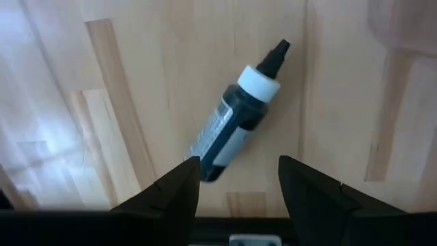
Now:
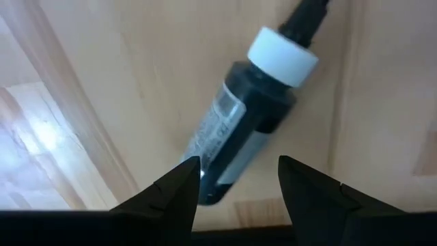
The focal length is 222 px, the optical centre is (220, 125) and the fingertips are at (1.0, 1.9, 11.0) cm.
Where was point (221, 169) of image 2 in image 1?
[216, 152]
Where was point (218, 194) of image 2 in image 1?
[214, 173]
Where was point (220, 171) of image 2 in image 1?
[215, 154]
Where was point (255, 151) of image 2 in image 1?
[241, 142]
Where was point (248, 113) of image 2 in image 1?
[234, 116]
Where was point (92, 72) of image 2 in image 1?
[140, 86]
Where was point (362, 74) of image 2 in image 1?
[318, 98]
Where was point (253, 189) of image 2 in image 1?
[242, 182]
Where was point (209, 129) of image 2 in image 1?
[210, 125]
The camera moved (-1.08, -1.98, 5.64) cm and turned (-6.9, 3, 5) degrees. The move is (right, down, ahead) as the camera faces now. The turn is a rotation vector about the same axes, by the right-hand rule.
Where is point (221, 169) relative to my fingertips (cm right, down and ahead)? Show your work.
In image 1: (216, 152)
Lens distortion: small
Without the rotation = (216, 152) rotated by (6.9, -3, -5) degrees = (206, 126)
Disparity in y = 126 - 169 = -43 px
Pixels from centre = 126 - 125 = 1 px
Depth = (focal length * move down - pixels from centre * move ahead) / disparity = (222 * (-1.98) - 1 * 5.64) / (-43) = (-439.56 - 5.64) / (-43) = -445.2 / (-43) = 10.4 cm
Right of the camera = (x - centre x) * depth / focal length = (221 - 220) * 10.4 / 222 = 0.0 cm
Down from the camera = (y - centre y) * depth / focal length = (169 - 125) * 10.4 / 222 = 2.1 cm
Offset = (right, down, depth) - fingertips = (0.0, 2.1, 10.4) - (1.0, 1.9, 11.0) = (-1.0, 0.2, -0.6) cm
Between the fingers? yes
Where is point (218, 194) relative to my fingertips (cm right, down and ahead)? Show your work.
In image 1: (214, 173)
Lens distortion: small
Without the rotation = (214, 173) rotated by (6.9, -3, -5) degrees = (206, 147)
Disparity in y = 147 - 194 = -47 px
Pixels from centre = 147 - 125 = 22 px
Depth = (focal length * move down - pixels from centre * move ahead) / disparity = (222 * (-1.98) - 22 * 5.64) / (-47) = (-439.56 - 124.08) / (-47) = -563.64 / (-47) = 12.0 cm
Right of the camera = (x - centre x) * depth / focal length = (218 - 220) * 12.0 / 222 = -0.1 cm
Down from the camera = (y - centre y) * depth / focal length = (194 - 125) * 12.0 / 222 = 3.7 cm
Offset = (right, down, depth) - fingertips = (-0.1, 3.7, 12.0) - (1.0, 1.9, 11.0) = (-1.1, 1.8, 1.0) cm
Between the fingers? no
